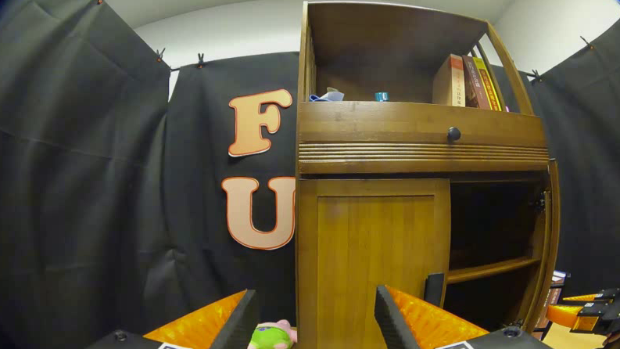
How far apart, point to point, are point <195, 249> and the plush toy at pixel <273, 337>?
Roughly 520 millimetres in a straight line.
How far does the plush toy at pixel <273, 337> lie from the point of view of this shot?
Estimated at 599 millimetres.
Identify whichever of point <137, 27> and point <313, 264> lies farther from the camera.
Point <137, 27> is the farther one.
